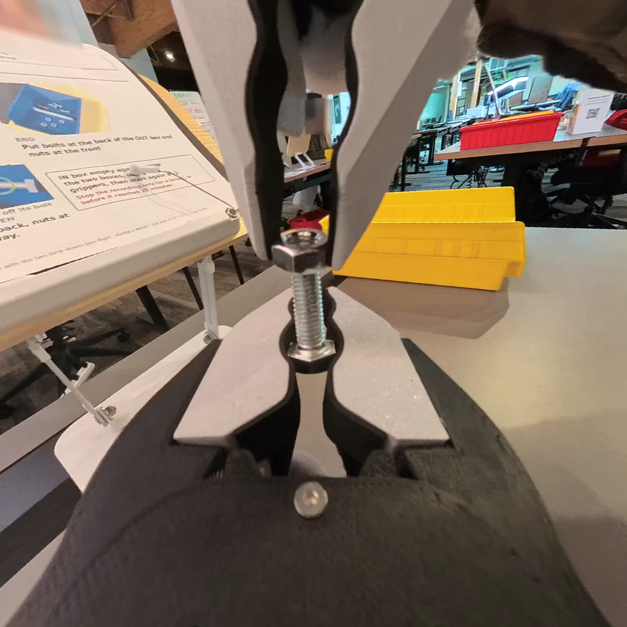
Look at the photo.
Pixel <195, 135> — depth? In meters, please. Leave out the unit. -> 0.300
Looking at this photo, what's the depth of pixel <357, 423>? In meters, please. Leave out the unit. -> 0.066
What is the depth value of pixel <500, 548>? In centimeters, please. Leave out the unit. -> 4.3
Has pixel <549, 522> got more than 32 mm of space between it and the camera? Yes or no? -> yes
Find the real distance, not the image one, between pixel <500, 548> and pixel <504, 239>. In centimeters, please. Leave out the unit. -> 38.9
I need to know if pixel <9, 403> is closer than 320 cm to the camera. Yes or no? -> yes
